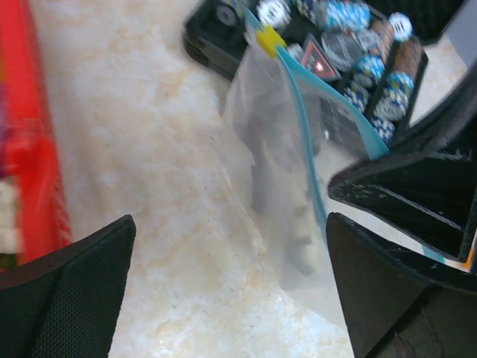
Q: gripper to the red basket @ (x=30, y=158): go left or go right? Format: JSON
A: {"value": "left"}
Q: How far must the end effector move forward until its tips are level with the red basket (metres)? Format: JSON
A: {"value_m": 0.012}
